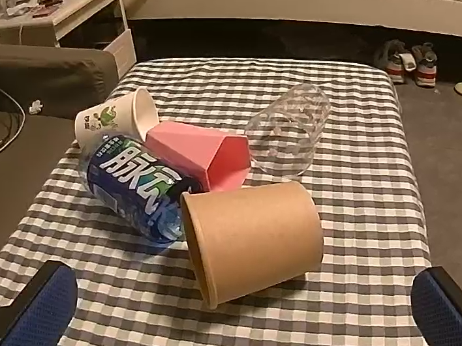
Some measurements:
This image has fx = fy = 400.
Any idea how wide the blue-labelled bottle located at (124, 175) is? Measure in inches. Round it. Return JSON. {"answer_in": 2}
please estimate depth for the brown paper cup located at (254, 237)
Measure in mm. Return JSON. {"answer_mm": 263}
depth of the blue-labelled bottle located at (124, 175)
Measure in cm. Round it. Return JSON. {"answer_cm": 33}
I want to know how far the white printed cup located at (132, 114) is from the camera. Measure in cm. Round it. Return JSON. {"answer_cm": 40}
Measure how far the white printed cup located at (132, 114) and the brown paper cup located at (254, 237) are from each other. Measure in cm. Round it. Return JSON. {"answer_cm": 21}
